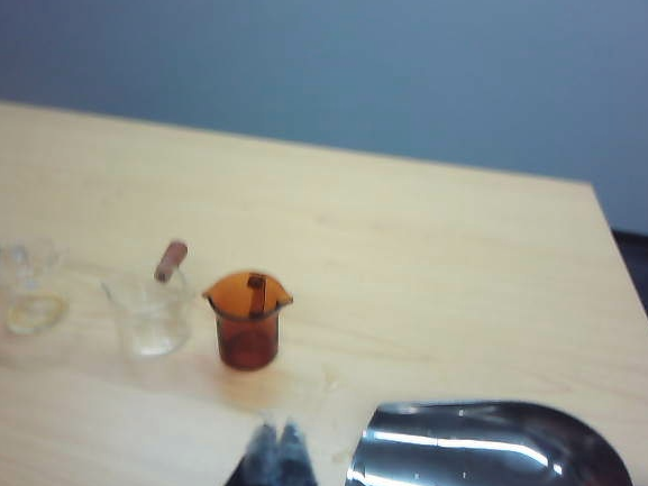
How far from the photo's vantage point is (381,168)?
28.66 inches

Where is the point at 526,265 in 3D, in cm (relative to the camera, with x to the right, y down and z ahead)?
(22.2, 2.5, 56.1)

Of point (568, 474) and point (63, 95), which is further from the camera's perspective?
point (63, 95)

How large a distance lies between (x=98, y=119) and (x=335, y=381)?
62.1cm

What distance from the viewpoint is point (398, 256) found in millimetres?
561

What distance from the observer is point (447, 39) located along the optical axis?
1.654 m

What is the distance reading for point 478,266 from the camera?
0.554 m

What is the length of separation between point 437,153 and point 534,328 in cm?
148.7

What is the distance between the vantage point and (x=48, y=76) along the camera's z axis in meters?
1.999

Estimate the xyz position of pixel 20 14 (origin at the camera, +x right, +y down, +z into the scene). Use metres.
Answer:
(-1.110, -0.839, 1.869)

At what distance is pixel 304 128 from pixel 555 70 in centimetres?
87.3

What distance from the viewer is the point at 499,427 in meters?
0.355

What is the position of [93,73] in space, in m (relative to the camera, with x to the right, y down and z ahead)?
(-0.872, -0.643, 1.943)

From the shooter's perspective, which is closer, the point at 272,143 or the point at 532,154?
the point at 272,143

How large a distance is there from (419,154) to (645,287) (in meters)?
0.933

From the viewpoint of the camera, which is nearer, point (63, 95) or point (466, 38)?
point (466, 38)

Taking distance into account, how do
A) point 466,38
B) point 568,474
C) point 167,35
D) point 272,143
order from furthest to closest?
1. point 167,35
2. point 466,38
3. point 272,143
4. point 568,474

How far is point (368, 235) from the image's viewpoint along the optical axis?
59.1cm

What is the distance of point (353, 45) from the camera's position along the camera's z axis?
1.701 meters

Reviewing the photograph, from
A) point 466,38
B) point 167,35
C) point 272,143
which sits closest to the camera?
point 272,143

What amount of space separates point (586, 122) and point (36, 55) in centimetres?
203.9

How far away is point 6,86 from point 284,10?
124.0 centimetres

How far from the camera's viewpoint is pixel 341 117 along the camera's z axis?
1.854 m
